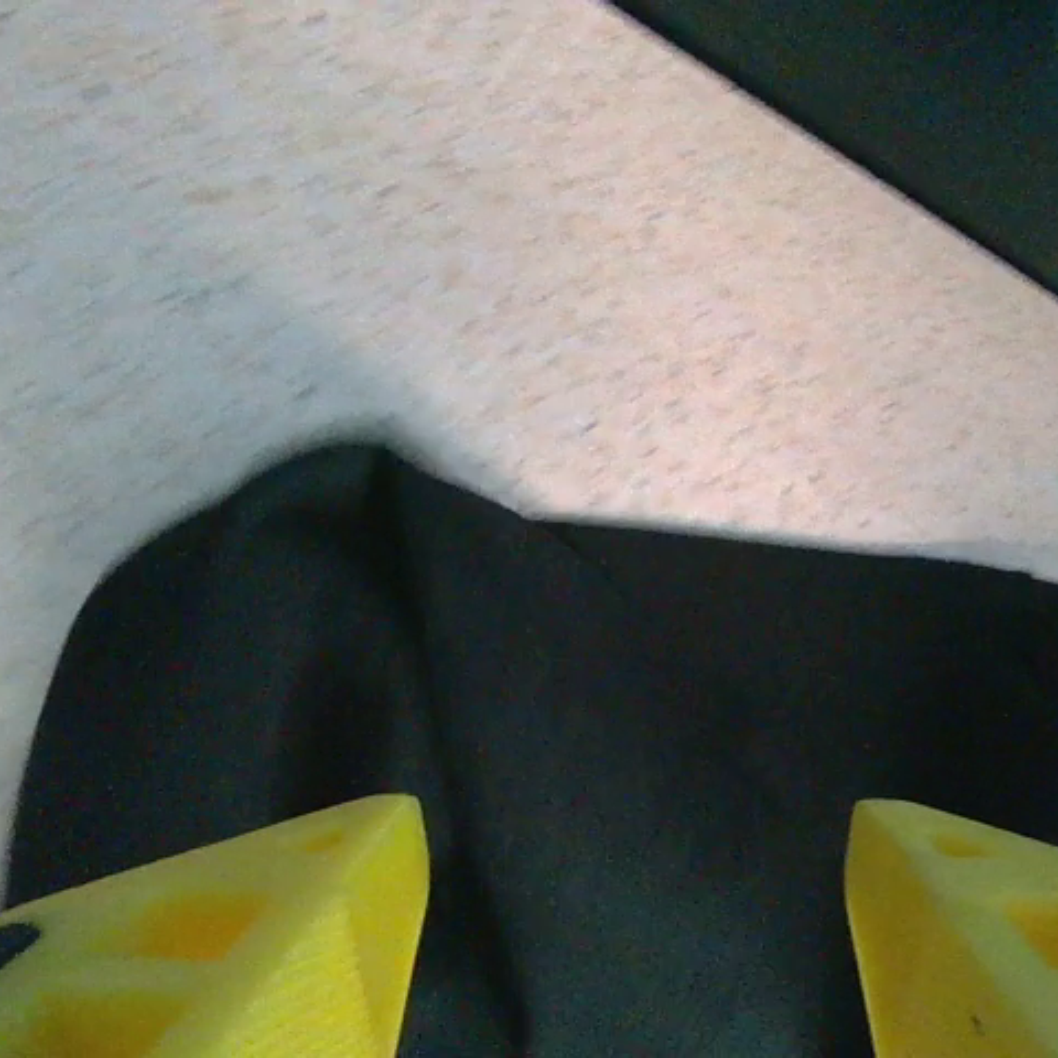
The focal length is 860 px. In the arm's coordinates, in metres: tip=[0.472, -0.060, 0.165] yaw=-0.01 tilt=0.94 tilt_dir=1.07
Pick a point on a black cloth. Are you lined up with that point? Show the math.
Black cloth: pixel (640, 726)
Where the gripper would land if it went straight down: (312, 820)
Error right in the image ≈ 0.090 m
Error up in the image ≈ 0.027 m
Image right, in the arm's axes = (cos(yaw), sin(yaw)) = (cos(-0.01), sin(-0.01)) = (1.000, -0.010)
Image up, in the arm's axes = (-sin(yaw), cos(yaw)) = (0.010, 1.000)
Move = error right × image right + error up × image up = 0.090 × (1.000, -0.010) + 0.027 × (0.010, 1.000) = (0.090, 0.026) m
New position = tip + move = (0.472, -0.060) + (0.090, 0.026) = (0.562, -0.034) m
Distance to move = √(0.090² + 0.026²) = 0.094 m
Lined up (within 0.02 m)? 0.094 ≥ 0.02, so no
